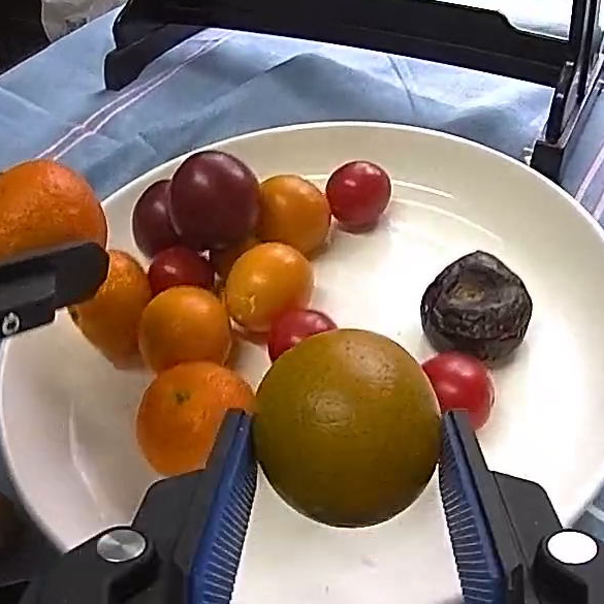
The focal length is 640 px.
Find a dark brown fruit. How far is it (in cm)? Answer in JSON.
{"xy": [479, 306], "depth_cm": 23.9}
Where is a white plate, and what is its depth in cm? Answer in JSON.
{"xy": [571, 390], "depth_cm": 22.2}
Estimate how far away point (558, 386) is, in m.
0.227
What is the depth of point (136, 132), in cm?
40.4
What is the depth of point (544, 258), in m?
0.269
